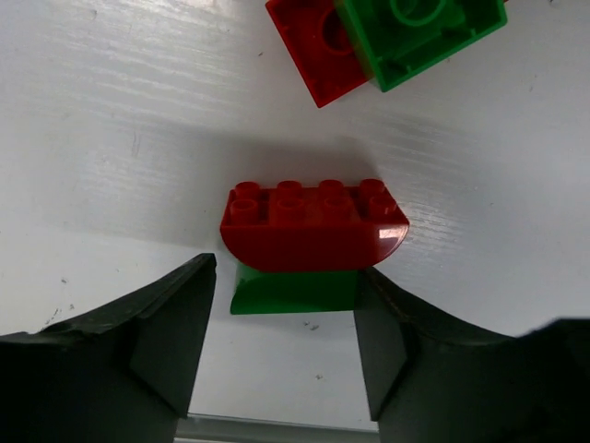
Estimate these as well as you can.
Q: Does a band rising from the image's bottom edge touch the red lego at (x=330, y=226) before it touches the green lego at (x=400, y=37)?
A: yes
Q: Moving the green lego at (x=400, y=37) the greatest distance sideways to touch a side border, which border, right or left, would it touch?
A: left
